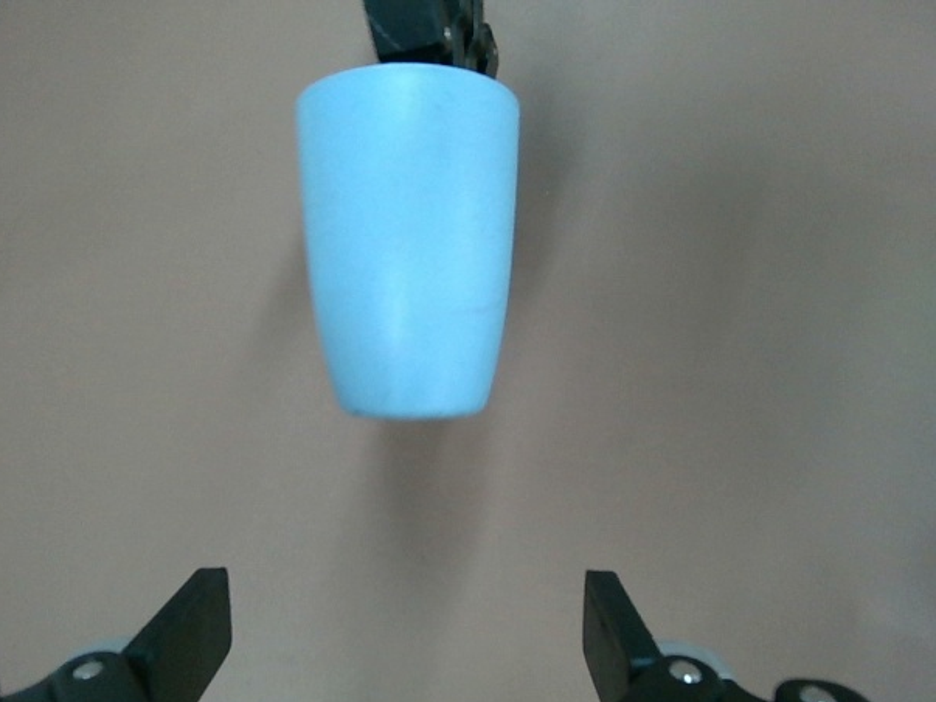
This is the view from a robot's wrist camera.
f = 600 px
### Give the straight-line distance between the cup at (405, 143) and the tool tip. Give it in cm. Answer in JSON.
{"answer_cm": 14.5}

